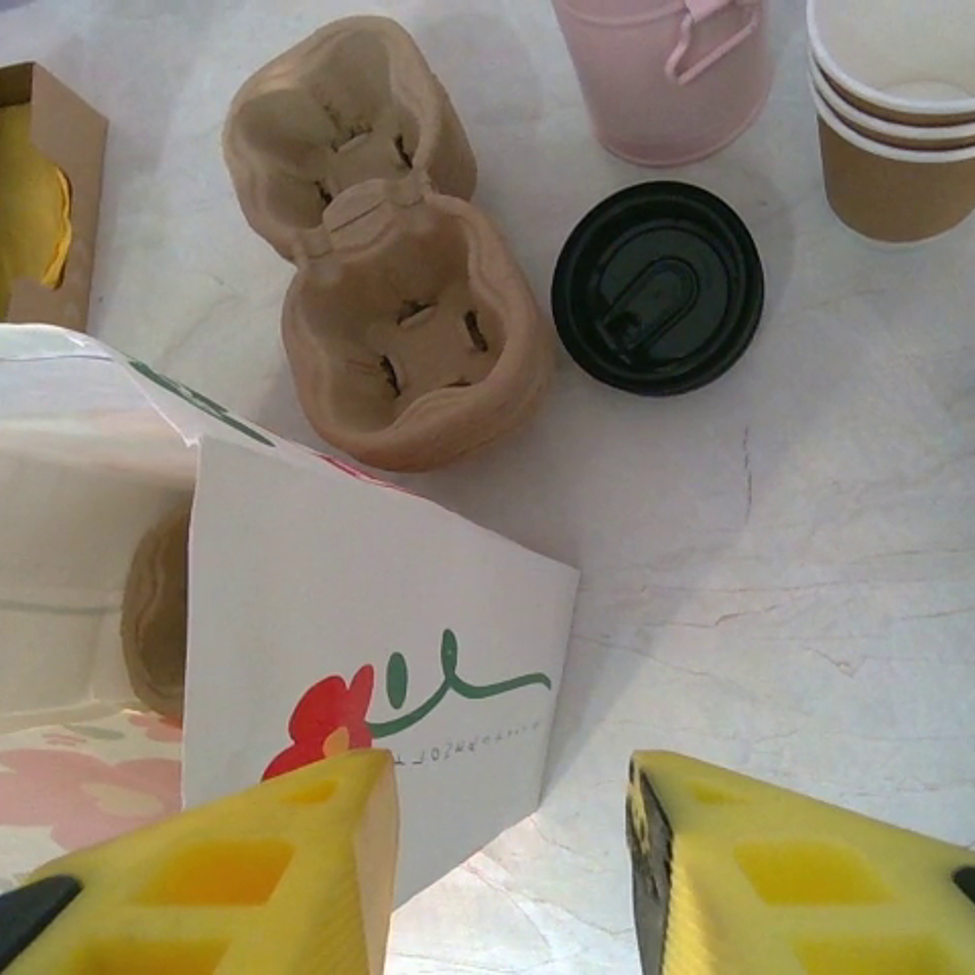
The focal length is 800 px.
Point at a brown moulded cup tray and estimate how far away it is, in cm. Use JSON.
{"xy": [376, 244], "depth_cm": 35.0}
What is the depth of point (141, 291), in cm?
49.7
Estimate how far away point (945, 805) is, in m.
0.309
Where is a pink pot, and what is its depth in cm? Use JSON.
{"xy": [661, 80], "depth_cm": 34.0}
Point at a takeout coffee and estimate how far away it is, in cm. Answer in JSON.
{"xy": [657, 285], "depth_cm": 36.0}
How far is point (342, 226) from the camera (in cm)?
35.3
